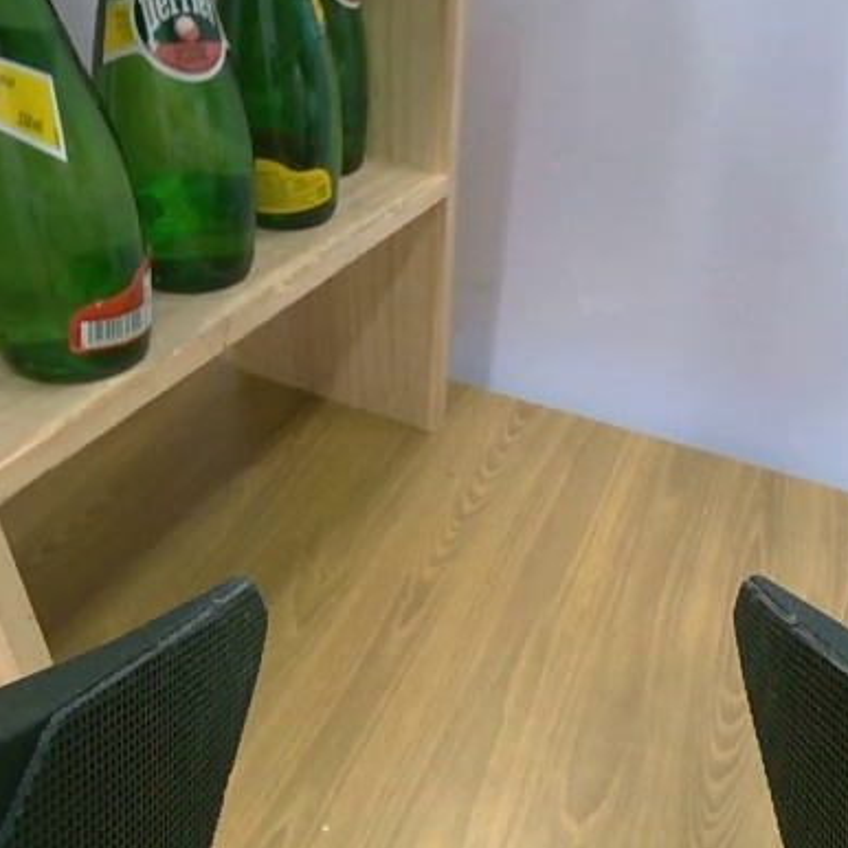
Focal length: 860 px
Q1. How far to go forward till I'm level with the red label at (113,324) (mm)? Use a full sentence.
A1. Measured along the approach axis, the fingertips are short of the red label at (113,324) by 188mm.

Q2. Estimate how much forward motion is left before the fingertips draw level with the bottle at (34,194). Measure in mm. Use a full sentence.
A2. Along where the gripper points, the separation between its tips and the bottle at (34,194) is 190mm.

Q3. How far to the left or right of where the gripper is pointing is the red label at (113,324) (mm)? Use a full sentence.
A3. Seen from the wrist camera, the red label at (113,324) is offset from the fingertips by 160mm left.

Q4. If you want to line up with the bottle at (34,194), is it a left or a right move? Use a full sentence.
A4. Relative to the end effector, the bottle at (34,194) falls on the left.

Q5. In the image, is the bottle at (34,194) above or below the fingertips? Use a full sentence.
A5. In the image, the bottle at (34,194) is above the fingertips.

